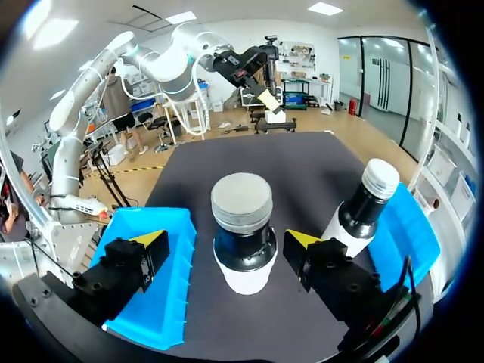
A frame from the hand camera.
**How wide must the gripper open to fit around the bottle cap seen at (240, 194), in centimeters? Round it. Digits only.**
4

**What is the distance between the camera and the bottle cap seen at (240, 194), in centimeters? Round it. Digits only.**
10

